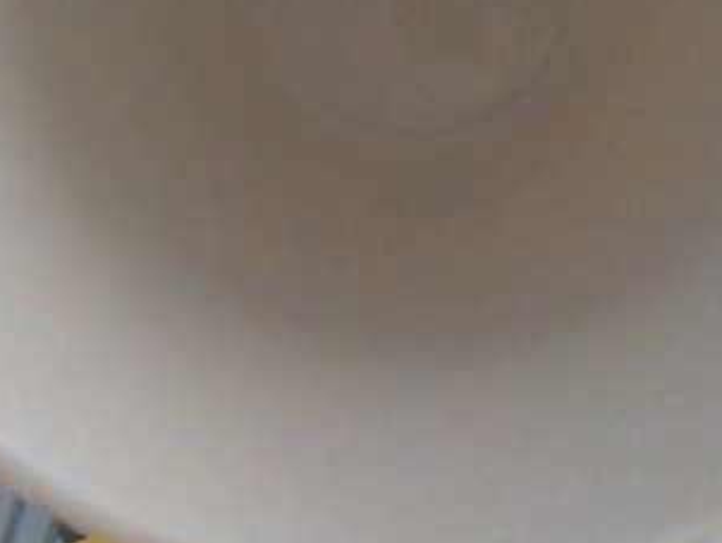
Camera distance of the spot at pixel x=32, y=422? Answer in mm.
approx. 55 mm

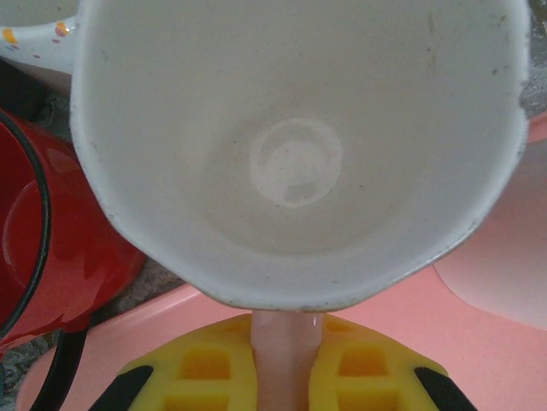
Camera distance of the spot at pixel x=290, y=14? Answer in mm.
approx. 90 mm

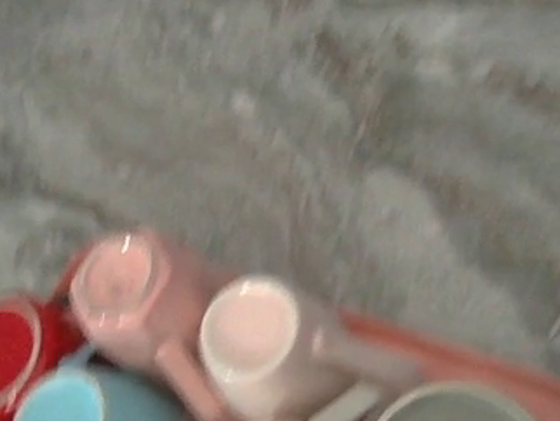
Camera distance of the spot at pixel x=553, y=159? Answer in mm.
approx. 446 mm

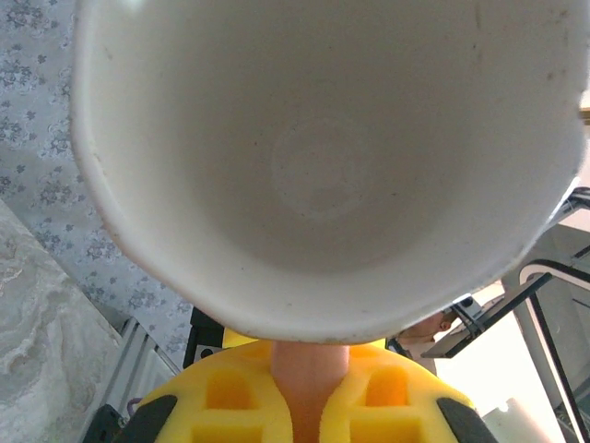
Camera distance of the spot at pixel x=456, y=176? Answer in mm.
approx. 81 mm

